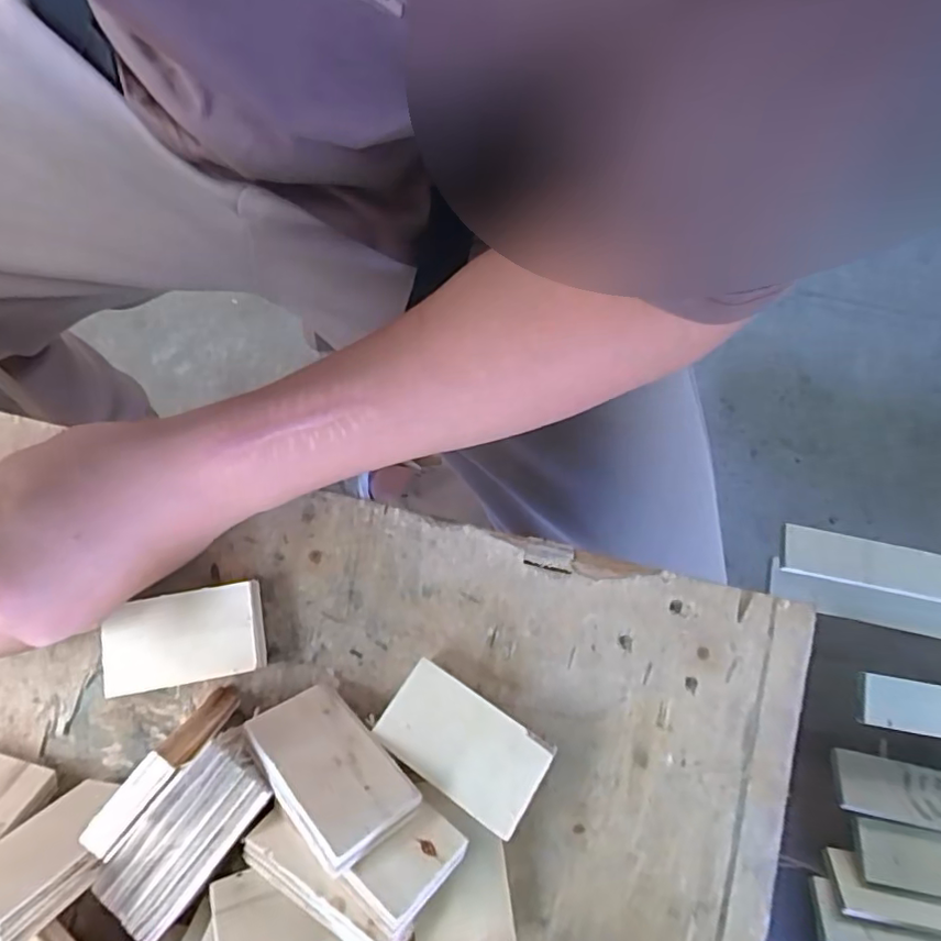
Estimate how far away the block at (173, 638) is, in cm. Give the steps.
Opposite edges: (101, 653), (263, 625)
Actual size ≈ 7.8 cm
Apparent size = √((263 - 101)² + (653 - 625)²) = 164 px
Focal length ≈ 620 px
Depth = focal length × actual size / apparent size = 620 × 7.8 / 164 = 29.5 cm
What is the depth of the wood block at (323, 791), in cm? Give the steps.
Opposite edges: (276, 705), (381, 840)
Actual size ≈ 7.0 cm
Apparent size = √((381 - 276)² + (840 - 705)²) = 171 px
Depth = focal length × actual size / apparent size = 620 × 7.0 / 171 = 25.4 cm
